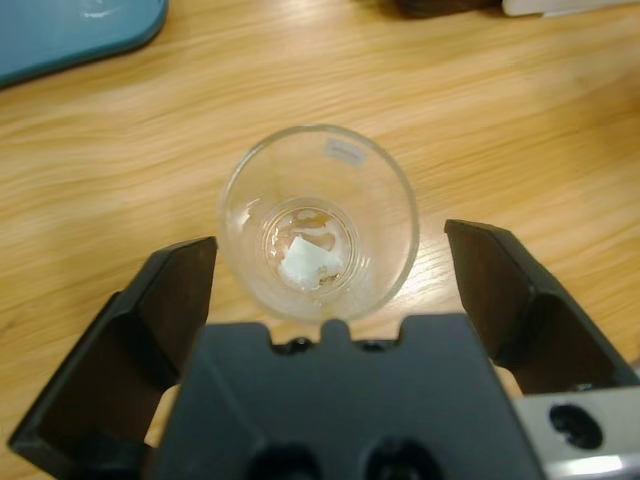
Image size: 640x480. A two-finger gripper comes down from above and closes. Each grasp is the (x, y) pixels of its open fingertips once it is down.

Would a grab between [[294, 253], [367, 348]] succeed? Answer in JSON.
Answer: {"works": true}

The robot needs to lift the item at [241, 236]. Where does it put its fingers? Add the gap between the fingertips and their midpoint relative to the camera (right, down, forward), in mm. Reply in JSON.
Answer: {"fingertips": [[297, 113], [309, 231]], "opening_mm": 68, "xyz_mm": [-13, -49, 166]}

